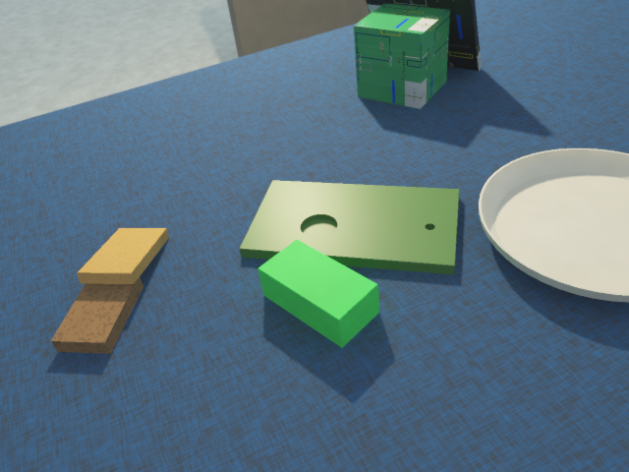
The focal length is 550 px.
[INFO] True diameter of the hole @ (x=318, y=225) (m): 0.03
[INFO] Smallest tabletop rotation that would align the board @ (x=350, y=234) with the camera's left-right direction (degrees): 13
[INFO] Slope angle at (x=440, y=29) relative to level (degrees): 90
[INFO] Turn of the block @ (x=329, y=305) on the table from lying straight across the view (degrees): 43
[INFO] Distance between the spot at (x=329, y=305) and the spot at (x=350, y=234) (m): 0.10
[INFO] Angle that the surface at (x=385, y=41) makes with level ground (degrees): 90
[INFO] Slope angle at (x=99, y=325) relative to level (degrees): 0
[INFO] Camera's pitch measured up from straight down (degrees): 50
